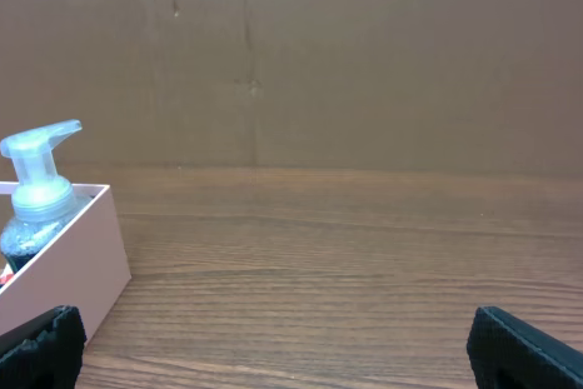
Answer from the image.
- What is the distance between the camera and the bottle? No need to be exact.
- 297 millimeters
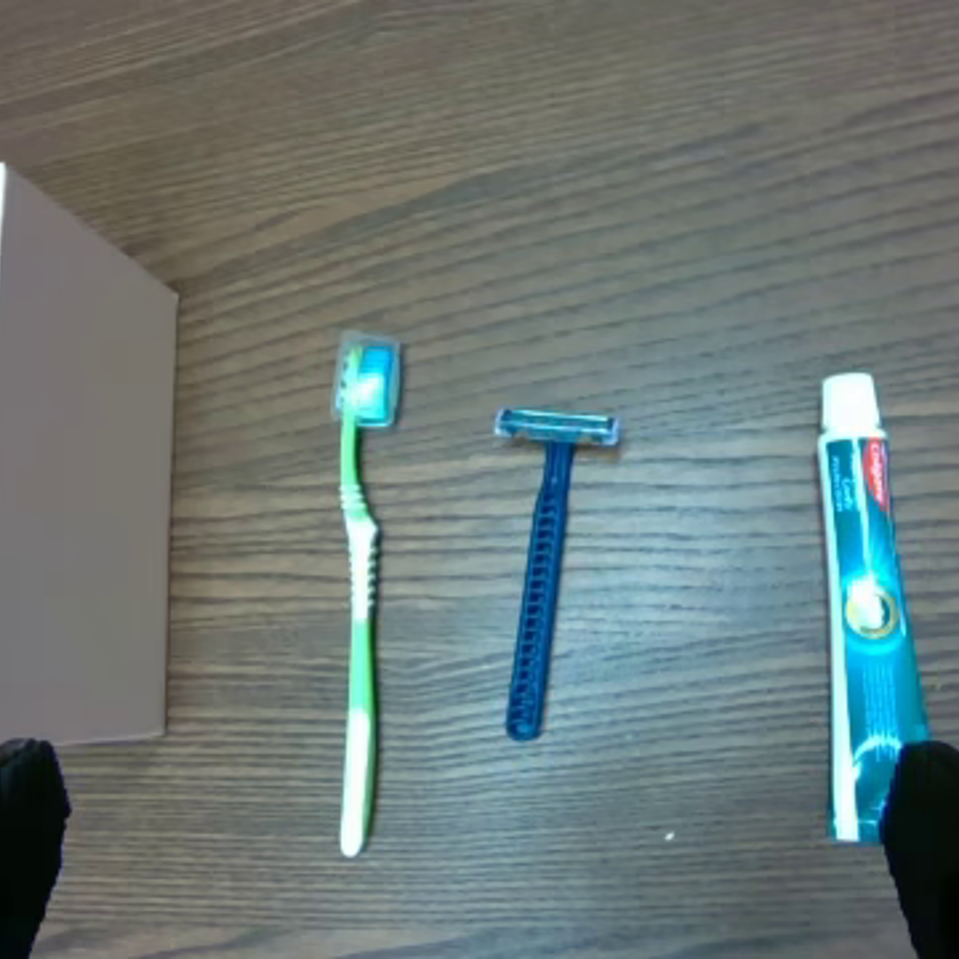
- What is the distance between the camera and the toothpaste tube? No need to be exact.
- 260 millimeters
